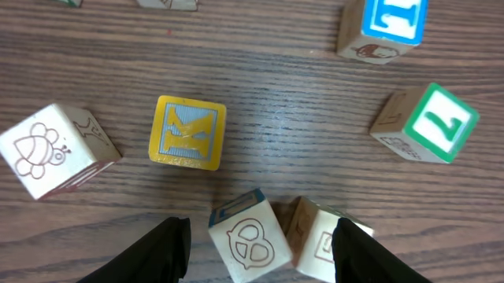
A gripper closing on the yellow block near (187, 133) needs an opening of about 0.031 metres.
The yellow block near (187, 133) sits 0.111 metres from the camera.
